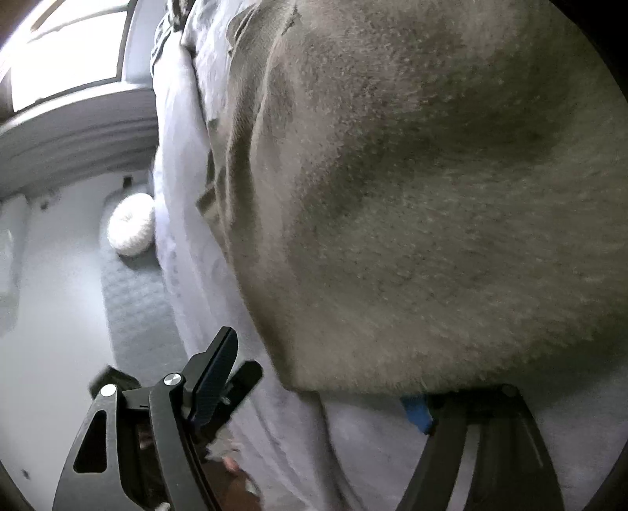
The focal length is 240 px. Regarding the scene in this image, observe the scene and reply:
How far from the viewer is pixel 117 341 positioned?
37.51 inches

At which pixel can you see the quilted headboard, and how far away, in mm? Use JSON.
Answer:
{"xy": [133, 315], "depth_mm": 1044}

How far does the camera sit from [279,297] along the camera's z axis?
157 mm

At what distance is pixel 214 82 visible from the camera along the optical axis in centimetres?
22.2

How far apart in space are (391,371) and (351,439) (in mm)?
99

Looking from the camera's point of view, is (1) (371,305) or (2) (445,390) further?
(1) (371,305)

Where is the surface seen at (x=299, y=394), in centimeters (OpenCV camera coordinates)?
(-0.8, 10.4, 17.6)

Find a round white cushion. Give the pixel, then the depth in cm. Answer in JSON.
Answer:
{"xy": [131, 230], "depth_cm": 105.6}

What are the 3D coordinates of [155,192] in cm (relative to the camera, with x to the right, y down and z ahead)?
(-84.9, -41.0, 108.1)

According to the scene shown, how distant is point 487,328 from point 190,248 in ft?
1.131

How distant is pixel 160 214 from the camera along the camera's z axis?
38.89 inches

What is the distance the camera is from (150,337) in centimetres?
103.4

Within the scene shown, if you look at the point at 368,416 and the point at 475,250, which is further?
the point at 368,416

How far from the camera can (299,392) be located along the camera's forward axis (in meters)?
0.175

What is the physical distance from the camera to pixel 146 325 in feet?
3.448

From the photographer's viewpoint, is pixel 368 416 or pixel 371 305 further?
pixel 368 416

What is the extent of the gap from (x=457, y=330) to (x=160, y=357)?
1.330 meters

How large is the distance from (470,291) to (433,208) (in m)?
0.030

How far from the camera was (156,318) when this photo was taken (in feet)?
3.554
